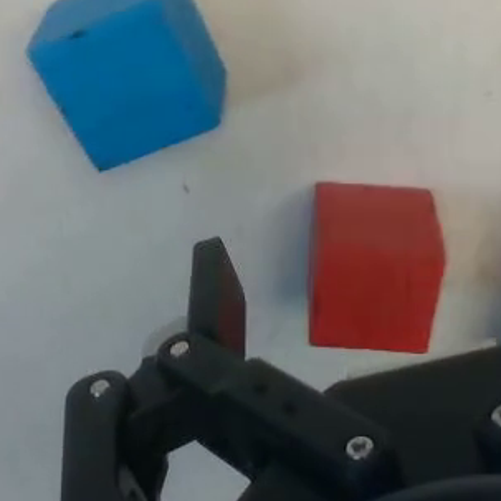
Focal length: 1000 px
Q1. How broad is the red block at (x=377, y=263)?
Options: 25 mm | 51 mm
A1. 51 mm

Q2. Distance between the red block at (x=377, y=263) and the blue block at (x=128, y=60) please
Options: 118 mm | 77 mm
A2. 118 mm

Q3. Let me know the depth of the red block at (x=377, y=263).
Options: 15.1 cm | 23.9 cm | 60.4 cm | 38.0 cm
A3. 38.0 cm

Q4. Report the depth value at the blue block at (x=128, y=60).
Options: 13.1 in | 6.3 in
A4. 13.1 in

